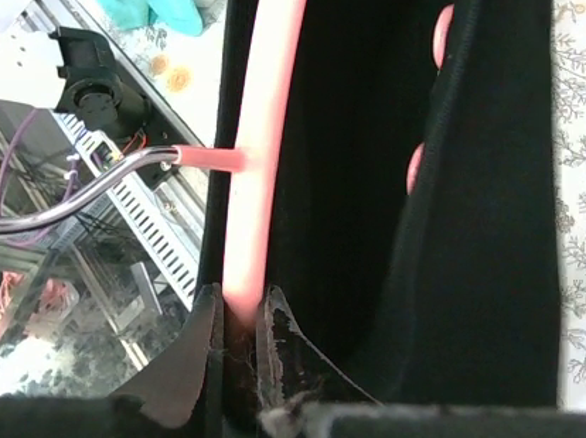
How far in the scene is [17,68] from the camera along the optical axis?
0.501 meters

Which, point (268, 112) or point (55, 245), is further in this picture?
point (55, 245)

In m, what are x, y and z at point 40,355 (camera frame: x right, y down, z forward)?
(-0.306, 0.166, 0.646)

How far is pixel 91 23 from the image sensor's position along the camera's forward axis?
29.14 inches

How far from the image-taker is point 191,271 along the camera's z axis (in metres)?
0.606

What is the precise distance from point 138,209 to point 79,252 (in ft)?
0.314

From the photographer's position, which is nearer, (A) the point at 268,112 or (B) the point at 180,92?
(A) the point at 268,112

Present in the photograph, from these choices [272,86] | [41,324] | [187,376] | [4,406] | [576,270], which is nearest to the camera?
[4,406]

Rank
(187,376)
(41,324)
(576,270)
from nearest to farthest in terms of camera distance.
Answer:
(187,376), (576,270), (41,324)

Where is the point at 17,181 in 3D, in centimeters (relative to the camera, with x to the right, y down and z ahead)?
(-37.6, -5.1, 72.6)

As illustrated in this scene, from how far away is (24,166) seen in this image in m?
0.728

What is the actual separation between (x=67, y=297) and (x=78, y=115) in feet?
0.749

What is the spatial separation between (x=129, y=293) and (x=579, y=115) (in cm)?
49.4

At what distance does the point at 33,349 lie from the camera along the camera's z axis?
653 millimetres

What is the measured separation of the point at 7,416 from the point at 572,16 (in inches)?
24.20

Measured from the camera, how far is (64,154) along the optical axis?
27.81 inches

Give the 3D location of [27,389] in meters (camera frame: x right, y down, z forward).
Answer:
(-0.016, 0.011, 0.033)

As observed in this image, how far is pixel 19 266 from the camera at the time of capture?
2.270 ft

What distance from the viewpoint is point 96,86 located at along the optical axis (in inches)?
21.74

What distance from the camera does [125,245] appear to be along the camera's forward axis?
64.6 cm

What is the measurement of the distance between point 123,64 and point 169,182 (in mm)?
186

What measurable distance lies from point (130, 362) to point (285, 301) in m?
0.538
